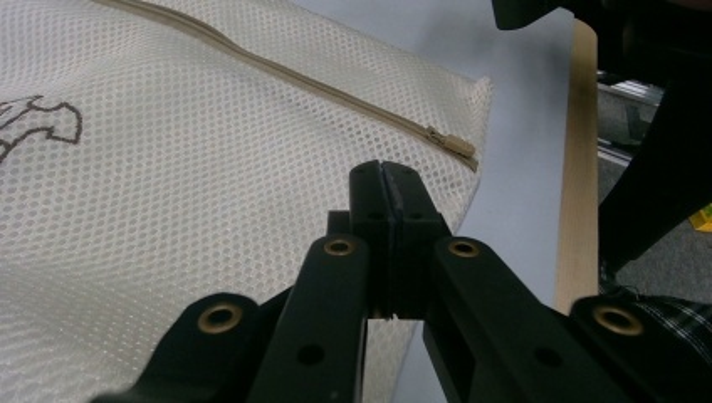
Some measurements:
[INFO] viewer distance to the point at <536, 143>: 22.0 centimeters.
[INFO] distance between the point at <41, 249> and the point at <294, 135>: 11.1 centimeters.
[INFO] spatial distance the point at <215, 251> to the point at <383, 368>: 7.7 centimeters.
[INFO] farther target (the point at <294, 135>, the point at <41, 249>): The point at <294, 135>.
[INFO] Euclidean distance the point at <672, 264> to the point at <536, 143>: 100.2 centimeters.
